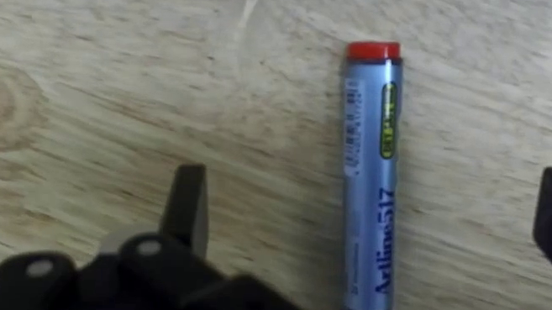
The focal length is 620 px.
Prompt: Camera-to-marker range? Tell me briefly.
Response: Its depth is about 199 mm.

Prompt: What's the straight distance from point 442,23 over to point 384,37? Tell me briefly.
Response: My estimate is 20 mm.

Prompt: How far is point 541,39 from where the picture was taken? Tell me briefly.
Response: It's 213 mm away.

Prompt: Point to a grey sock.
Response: This photo doesn't show any grey sock.

